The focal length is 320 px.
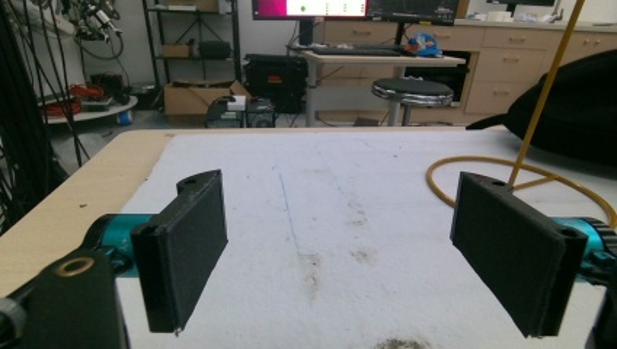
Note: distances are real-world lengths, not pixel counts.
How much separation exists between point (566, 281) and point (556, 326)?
12mm

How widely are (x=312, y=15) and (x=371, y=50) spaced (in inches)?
14.30

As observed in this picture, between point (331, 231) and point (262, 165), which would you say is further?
point (262, 165)

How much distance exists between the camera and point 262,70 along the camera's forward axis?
8.848 ft

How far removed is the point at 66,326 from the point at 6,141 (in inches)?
49.87

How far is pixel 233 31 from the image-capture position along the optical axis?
2.819m

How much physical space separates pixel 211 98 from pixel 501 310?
98.53 inches

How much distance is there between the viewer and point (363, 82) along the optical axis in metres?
2.630

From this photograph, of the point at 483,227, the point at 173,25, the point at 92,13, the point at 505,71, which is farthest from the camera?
the point at 173,25

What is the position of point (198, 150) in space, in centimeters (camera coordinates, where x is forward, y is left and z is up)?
(39.2, 13.7, 3.0)

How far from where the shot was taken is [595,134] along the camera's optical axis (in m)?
0.354

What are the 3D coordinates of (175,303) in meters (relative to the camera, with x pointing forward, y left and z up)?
(0.070, 0.030, -0.029)

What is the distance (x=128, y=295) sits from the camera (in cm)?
18.9

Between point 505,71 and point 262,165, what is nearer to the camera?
point 262,165

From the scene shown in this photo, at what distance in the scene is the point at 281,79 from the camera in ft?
8.915

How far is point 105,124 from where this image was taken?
244.4 centimetres

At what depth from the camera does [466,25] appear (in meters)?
2.531

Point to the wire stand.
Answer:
(526,146)
